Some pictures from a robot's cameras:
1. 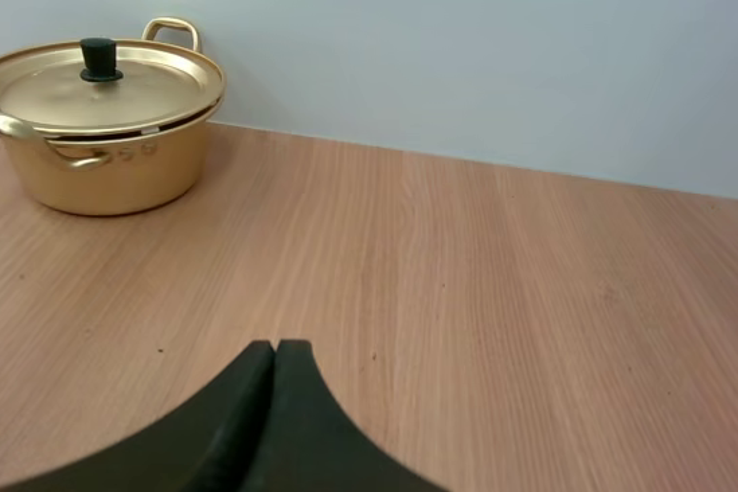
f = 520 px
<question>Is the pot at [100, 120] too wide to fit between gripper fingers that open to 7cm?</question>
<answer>Yes</answer>
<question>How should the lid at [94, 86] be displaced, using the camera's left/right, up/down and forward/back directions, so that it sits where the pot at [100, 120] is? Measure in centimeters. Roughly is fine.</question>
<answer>2cm right; 3cm down; 4cm back</answer>
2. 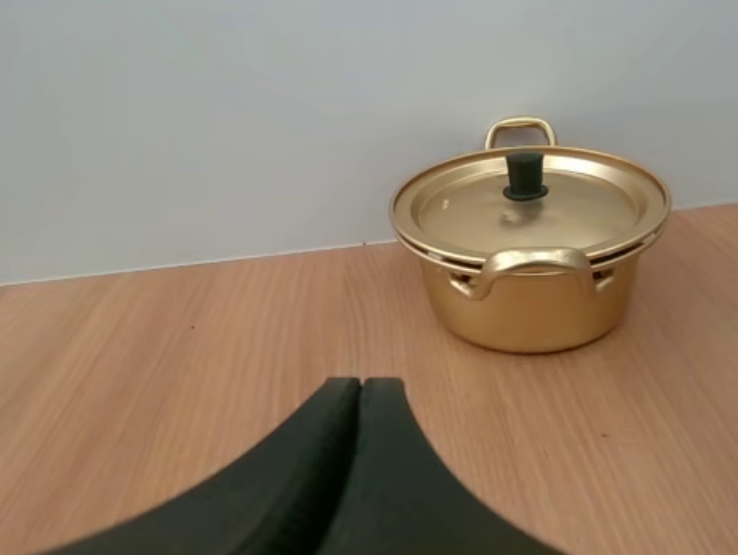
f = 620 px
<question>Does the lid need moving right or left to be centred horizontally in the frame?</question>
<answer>Left</answer>
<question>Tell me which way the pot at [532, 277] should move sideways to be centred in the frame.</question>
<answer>Left</answer>
